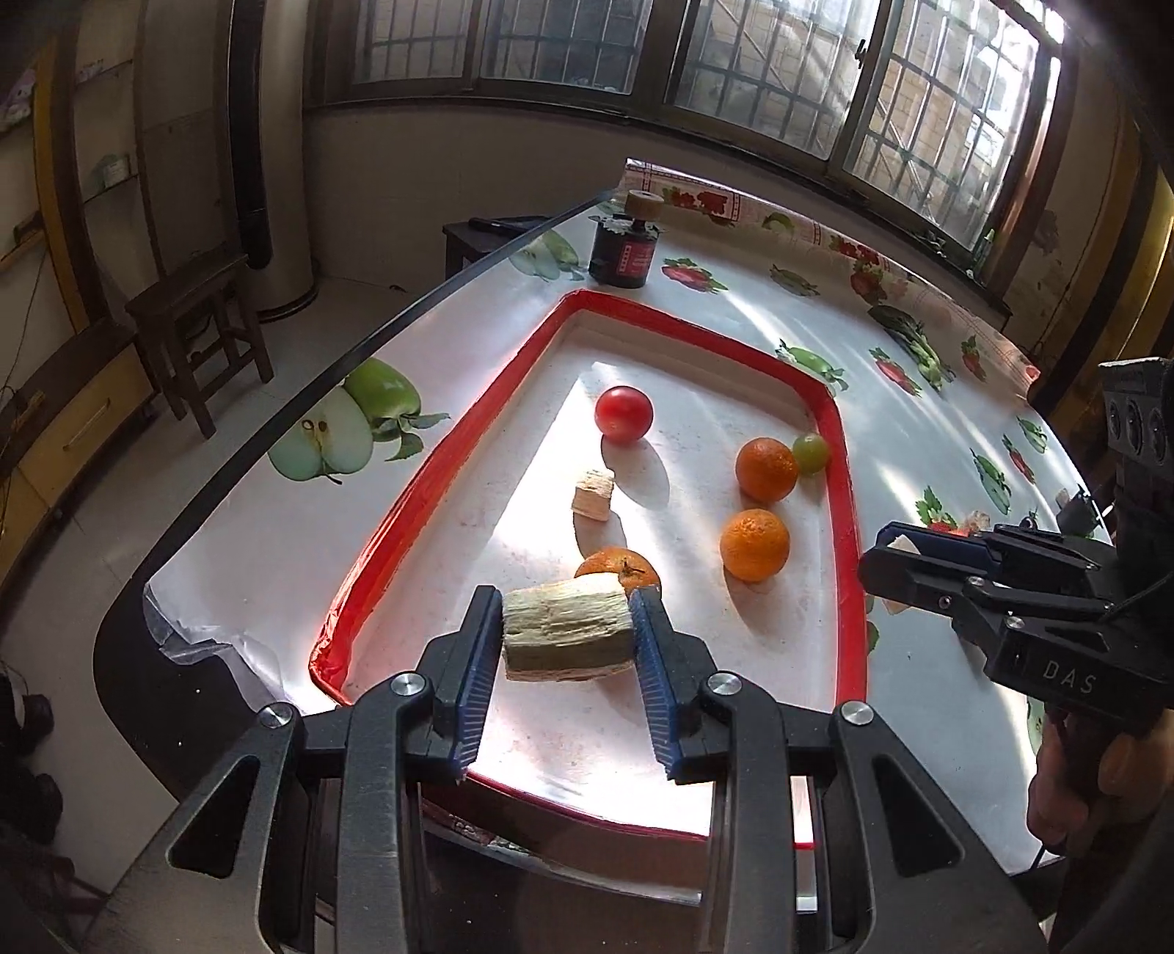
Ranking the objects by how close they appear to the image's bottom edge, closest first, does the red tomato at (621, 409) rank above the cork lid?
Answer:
yes
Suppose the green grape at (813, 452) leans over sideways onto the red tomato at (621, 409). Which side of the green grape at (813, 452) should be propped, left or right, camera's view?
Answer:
left
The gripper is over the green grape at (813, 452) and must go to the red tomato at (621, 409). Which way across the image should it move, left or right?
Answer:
left
